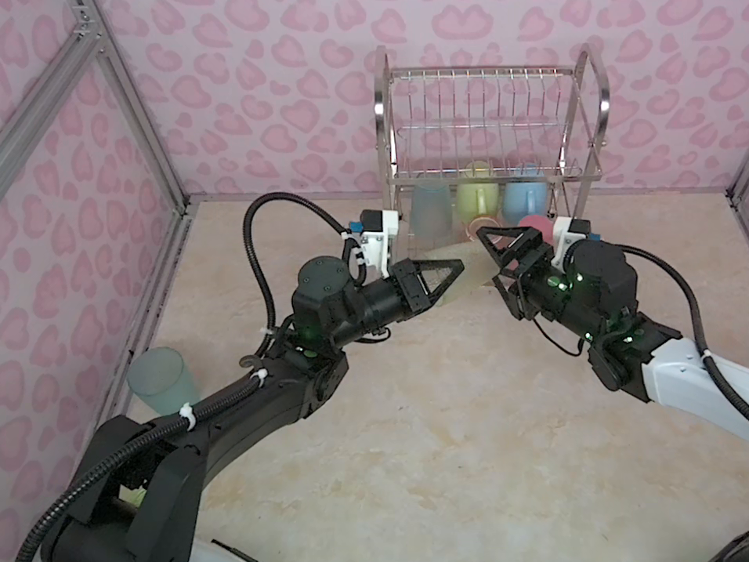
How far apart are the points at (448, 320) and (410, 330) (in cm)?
6.9
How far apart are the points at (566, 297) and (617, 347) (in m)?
0.097
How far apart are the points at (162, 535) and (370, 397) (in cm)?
52.9
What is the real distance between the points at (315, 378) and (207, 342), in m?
0.465
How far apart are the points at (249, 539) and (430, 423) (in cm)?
30.1
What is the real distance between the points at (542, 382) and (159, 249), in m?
0.808
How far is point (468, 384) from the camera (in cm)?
96.0
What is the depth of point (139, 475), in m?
0.484
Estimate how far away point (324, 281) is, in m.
0.637
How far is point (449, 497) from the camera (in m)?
0.848
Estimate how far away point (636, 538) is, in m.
0.813
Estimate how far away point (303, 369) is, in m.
0.628
